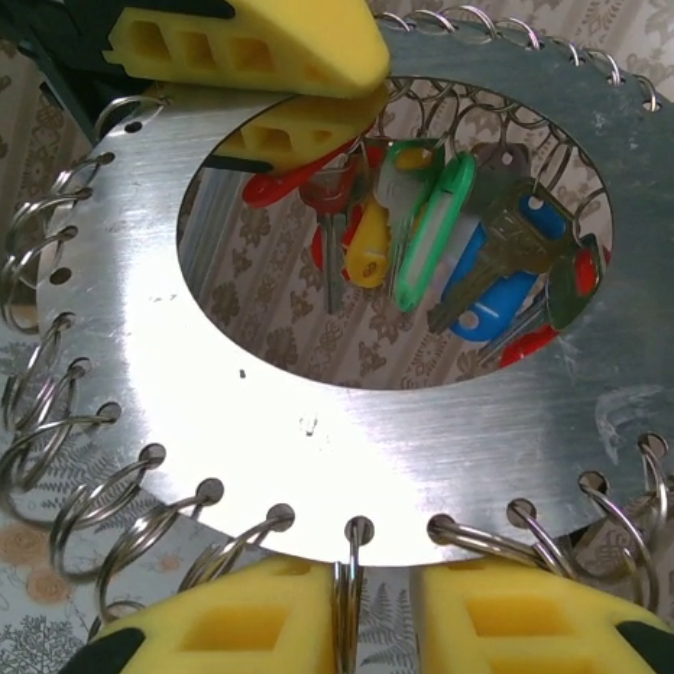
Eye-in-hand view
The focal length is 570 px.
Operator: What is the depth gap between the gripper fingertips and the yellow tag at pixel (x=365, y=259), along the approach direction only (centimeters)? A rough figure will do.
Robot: About 9 centimeters.
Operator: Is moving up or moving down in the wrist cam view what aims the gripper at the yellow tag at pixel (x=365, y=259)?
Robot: Up.
